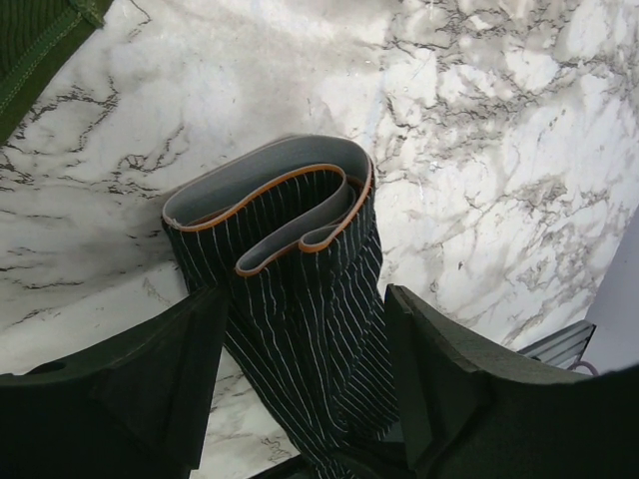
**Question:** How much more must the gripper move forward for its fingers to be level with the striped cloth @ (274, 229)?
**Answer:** 3.2 cm

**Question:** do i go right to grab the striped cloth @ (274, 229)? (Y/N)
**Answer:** N

